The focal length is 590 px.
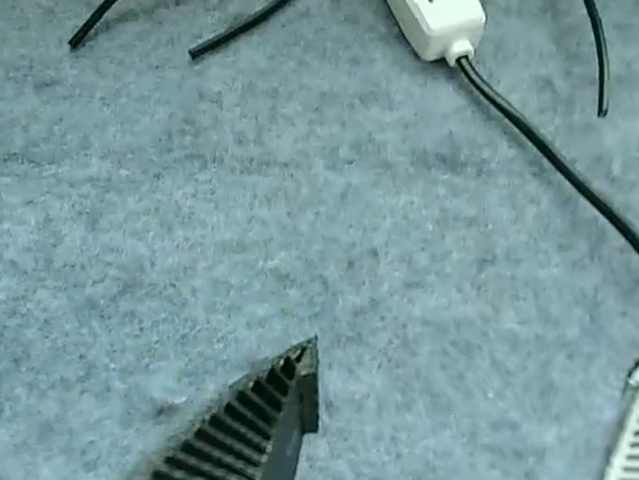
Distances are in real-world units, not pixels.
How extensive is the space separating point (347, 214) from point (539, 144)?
0.254ft

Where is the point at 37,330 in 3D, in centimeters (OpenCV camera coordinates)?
(-9.4, 3.1, 20.3)

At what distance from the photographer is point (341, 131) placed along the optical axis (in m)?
0.230

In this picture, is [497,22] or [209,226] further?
[497,22]

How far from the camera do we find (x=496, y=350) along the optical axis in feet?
0.635

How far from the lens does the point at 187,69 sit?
0.245 metres

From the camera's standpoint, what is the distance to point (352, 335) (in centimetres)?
19.7

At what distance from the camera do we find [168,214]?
0.716 ft

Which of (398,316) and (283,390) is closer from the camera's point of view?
(283,390)

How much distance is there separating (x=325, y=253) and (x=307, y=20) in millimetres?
106

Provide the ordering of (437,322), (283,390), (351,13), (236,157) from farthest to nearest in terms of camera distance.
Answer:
(351,13), (236,157), (437,322), (283,390)

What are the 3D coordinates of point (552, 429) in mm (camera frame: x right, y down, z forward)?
(74, 61, 182)

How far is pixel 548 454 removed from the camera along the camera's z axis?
179 mm

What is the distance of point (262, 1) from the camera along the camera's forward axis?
0.258m

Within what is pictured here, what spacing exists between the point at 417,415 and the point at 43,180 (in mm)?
160

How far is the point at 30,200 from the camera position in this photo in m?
0.223

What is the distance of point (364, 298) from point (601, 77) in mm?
132

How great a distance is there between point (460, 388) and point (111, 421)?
0.113 m

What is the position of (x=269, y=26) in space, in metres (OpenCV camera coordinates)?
(-0.021, -0.089, 0.252)

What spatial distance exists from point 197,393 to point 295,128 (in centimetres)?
10.5

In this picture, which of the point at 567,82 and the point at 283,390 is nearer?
the point at 283,390

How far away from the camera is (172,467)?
0.297 ft

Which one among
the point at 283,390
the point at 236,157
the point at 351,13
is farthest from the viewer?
the point at 351,13
